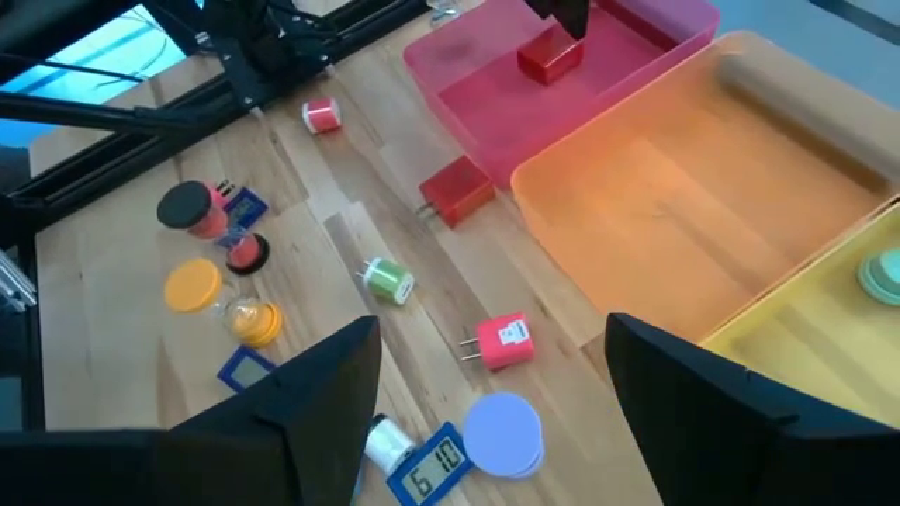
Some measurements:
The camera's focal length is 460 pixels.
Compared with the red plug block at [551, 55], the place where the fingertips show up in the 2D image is lower.
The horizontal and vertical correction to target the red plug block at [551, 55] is 8.7 cm to the right and 8.3 cm up.
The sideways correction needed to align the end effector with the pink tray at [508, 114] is 4.2 cm to the right.
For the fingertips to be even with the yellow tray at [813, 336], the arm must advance 19.2 cm.
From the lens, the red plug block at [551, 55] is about 47.8 cm away.
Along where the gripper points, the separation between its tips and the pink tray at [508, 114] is 41.4 cm.
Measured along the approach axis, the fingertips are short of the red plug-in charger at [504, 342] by 19.9 cm.
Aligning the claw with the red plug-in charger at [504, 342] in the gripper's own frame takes 2.3 cm to the right and 12.6 cm down.
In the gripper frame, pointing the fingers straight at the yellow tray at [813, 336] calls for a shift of 24.9 cm to the right and 11.8 cm down.
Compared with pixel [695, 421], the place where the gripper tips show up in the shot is higher.
